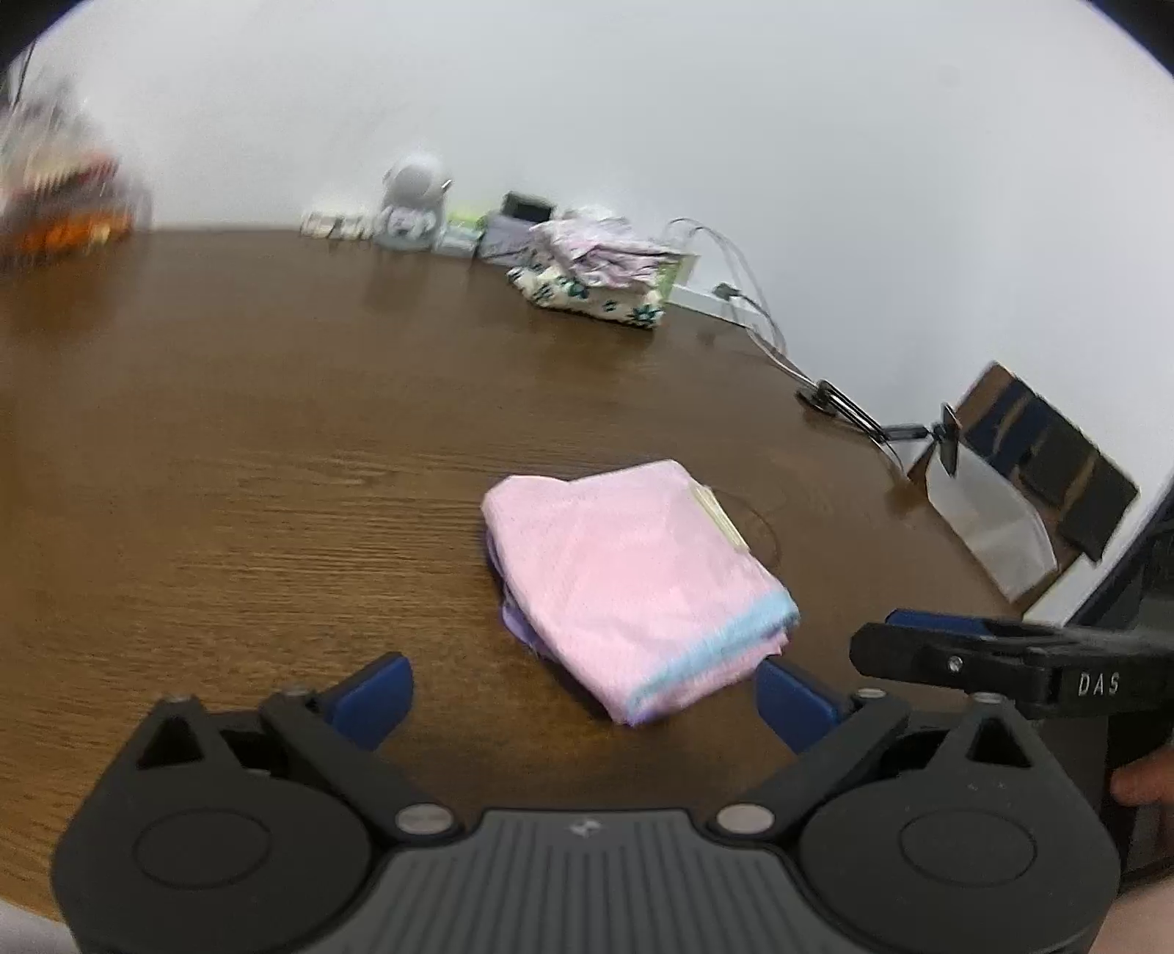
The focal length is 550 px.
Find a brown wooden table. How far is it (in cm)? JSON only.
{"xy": [221, 456], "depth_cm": 24.1}
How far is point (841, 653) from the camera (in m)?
0.280
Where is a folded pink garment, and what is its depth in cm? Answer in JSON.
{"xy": [632, 580], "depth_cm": 22.4}
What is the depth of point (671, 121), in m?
0.614
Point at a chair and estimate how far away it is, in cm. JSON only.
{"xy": [1028, 470], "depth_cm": 71.4}
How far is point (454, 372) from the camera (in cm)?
38.2
